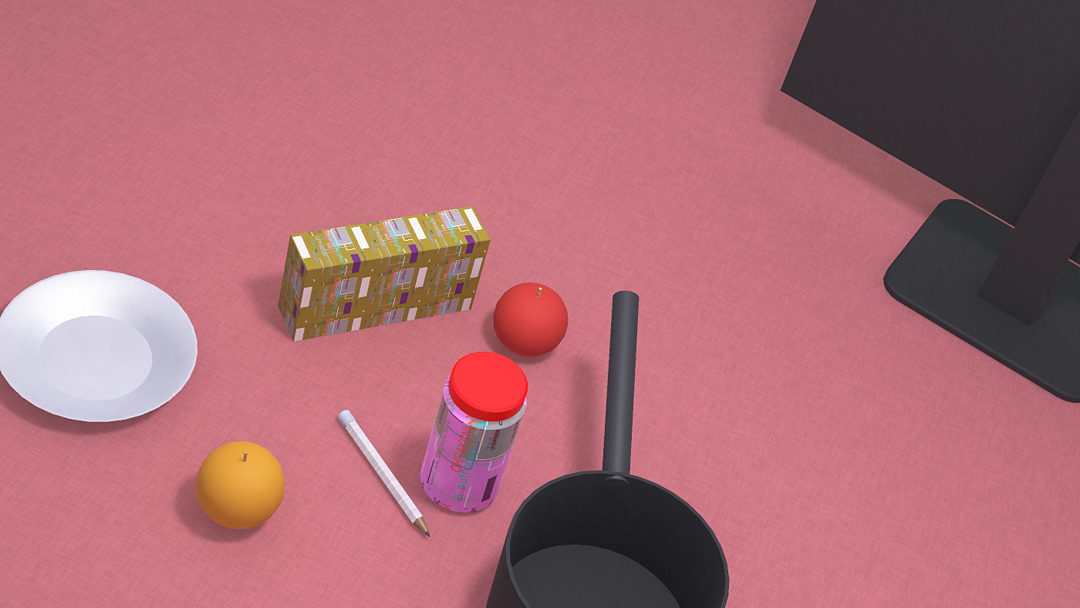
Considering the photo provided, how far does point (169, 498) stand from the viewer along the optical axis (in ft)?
5.03

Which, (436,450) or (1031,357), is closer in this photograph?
(436,450)

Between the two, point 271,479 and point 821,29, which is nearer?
point 271,479

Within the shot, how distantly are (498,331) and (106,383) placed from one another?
330 millimetres

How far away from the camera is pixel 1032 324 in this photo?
1858mm

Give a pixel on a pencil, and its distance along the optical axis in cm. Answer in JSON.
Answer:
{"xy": [383, 471], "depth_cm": 158.2}

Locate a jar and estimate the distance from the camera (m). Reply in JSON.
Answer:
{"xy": [474, 431], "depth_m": 1.502}

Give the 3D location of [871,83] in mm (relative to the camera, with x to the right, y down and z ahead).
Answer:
(306, -204, 1833)

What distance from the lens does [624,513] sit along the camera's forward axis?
155.1 centimetres

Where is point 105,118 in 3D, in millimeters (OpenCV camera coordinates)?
(-394, -168, 1795)

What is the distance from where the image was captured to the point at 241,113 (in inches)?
72.34

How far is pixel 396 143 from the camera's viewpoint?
1854 mm

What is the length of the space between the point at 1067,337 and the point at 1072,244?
0.382ft

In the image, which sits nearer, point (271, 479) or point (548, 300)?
point (271, 479)

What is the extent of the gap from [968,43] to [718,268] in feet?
0.99

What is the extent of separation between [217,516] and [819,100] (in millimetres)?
725

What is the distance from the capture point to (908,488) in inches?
66.97

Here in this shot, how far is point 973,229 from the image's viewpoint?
1931 mm

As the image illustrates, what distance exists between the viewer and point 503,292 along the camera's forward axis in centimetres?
175.5
